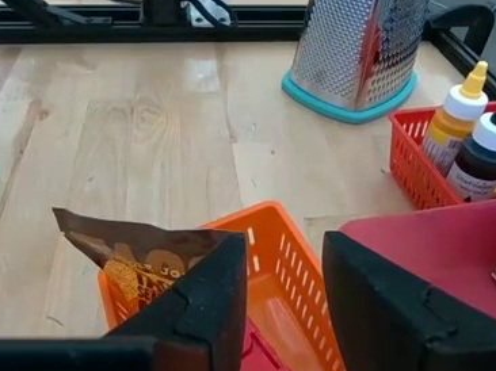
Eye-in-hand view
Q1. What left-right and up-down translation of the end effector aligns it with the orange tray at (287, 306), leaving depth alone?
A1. 1.9 centimeters to the right / 12.3 centimeters down

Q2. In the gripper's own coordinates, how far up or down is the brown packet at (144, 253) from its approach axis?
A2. 4.1 centimeters down

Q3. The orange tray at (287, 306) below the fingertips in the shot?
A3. yes

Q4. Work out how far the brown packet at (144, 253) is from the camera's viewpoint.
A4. 18.5 centimeters

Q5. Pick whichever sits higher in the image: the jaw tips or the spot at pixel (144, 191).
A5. the spot at pixel (144, 191)

